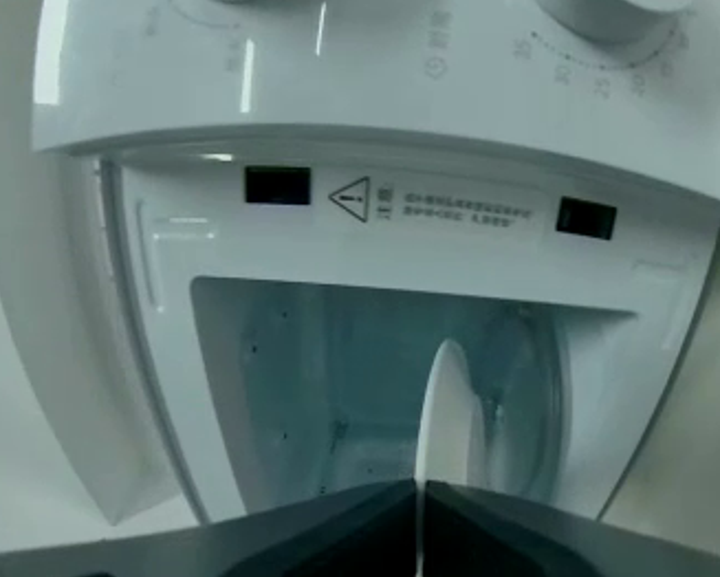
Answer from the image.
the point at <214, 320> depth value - 14.2 cm
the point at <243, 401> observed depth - 16.9 cm
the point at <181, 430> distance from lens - 14.9 cm
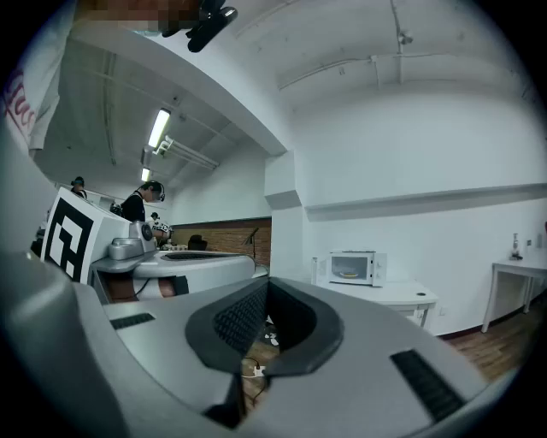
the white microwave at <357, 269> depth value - 102.4 cm
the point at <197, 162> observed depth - 273.0 cm
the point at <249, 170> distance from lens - 209.0 cm
